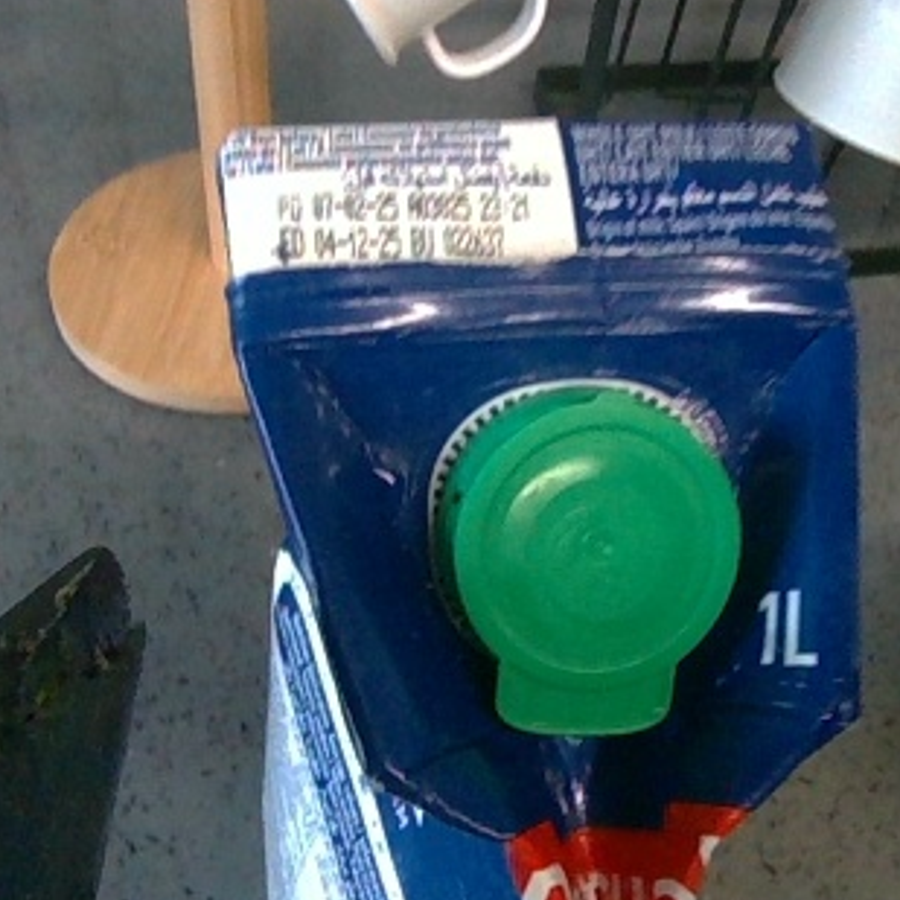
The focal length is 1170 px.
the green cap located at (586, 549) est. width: 1.1 inches
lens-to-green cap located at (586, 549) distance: 4.4 inches
